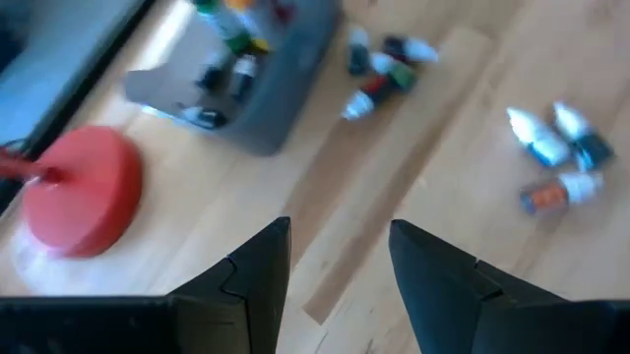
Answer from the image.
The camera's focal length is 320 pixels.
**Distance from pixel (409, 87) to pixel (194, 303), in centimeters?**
about 27.3 cm

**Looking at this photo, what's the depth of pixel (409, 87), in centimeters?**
about 27.6 cm

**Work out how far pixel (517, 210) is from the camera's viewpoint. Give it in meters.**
about 0.230 m

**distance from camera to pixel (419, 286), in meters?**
about 0.083 m

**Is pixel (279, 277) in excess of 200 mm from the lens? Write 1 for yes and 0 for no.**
0

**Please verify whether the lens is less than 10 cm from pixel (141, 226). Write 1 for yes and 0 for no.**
0

